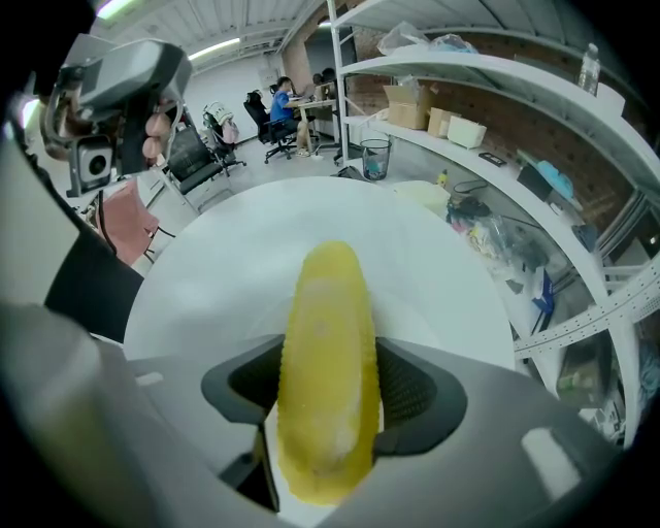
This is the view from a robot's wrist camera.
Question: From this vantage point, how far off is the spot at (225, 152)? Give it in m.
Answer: roughly 1.809m

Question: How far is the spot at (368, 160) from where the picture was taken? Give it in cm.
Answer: roughly 102.7cm

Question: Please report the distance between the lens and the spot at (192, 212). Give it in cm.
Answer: roughly 151.4cm

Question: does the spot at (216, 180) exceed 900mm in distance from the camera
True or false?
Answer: true

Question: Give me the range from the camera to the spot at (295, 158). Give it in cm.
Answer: roughly 206.2cm

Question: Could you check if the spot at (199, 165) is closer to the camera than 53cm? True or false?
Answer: false

